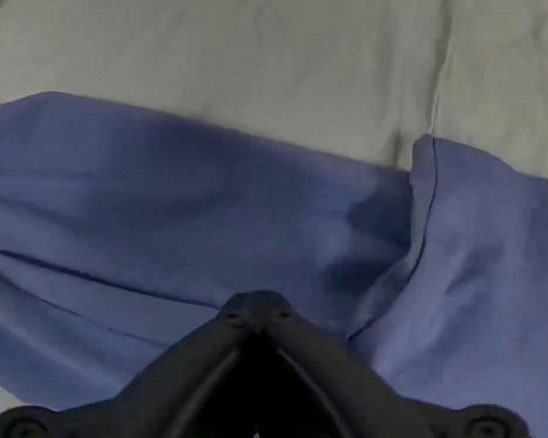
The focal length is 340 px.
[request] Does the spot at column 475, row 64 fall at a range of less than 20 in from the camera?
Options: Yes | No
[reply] Yes
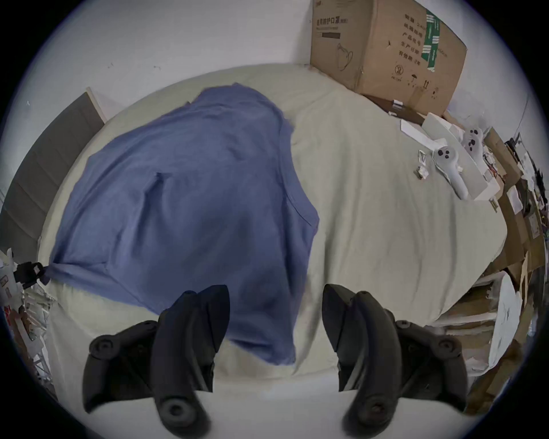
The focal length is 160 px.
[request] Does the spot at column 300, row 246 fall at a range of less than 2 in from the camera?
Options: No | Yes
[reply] No
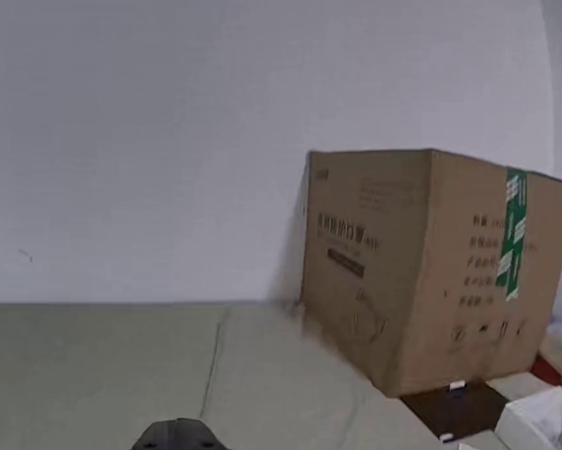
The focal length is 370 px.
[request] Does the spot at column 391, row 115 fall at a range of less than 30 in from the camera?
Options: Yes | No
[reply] No
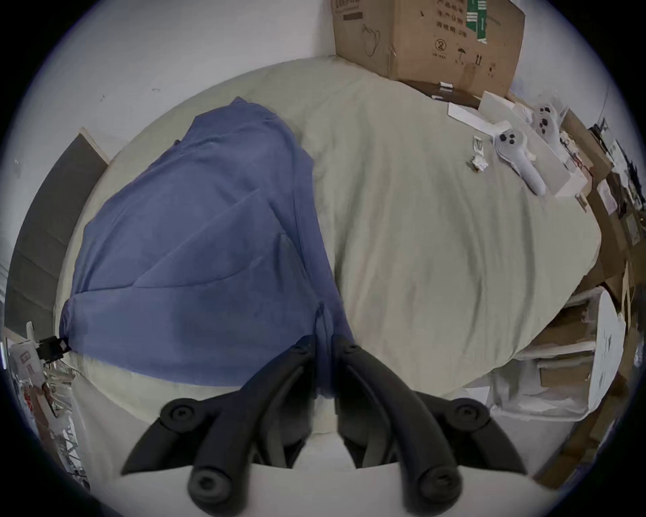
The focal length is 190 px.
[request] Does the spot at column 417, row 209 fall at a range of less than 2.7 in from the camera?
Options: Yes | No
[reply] No
